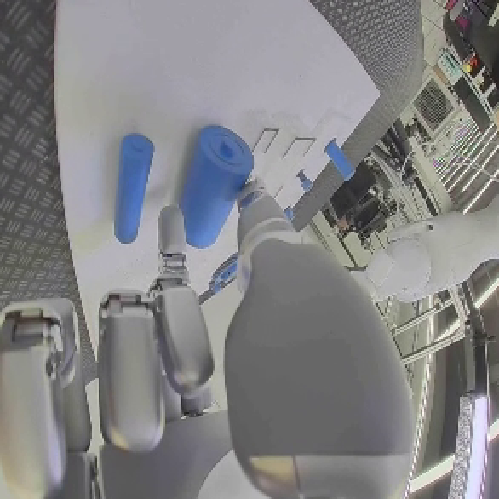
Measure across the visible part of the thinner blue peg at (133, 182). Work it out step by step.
Real span ≈ 5.0 cm
Endpoints: (129, 243), (138, 132)
Span in pixels = sqrt((138 - 129)^2 + (243 - 132)^2) = 111 px
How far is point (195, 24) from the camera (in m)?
0.07
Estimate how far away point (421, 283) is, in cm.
30.5
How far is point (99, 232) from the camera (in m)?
0.12
